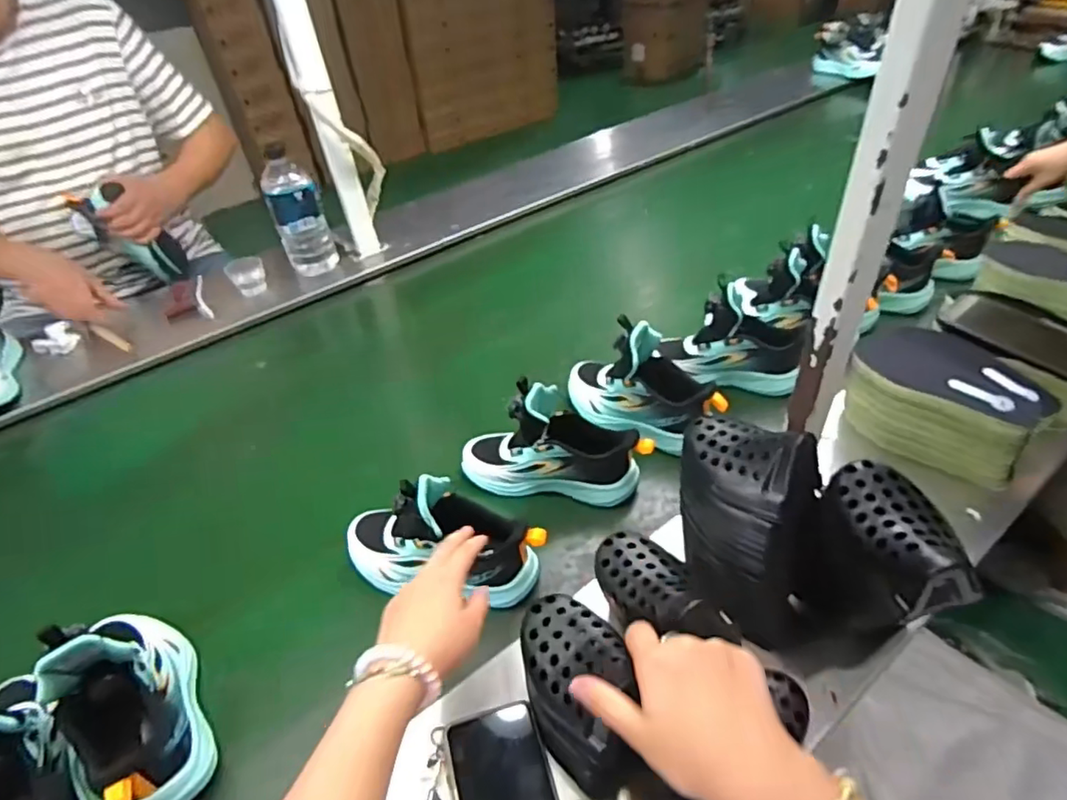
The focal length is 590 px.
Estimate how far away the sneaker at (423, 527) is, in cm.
58.5
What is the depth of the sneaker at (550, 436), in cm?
67.7
